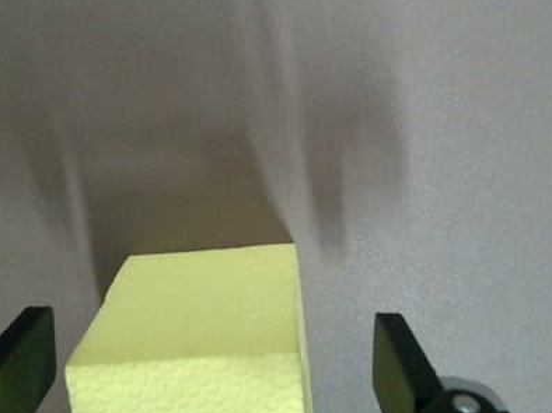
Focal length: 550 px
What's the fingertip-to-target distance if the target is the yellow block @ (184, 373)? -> roughly 4.2 centimeters
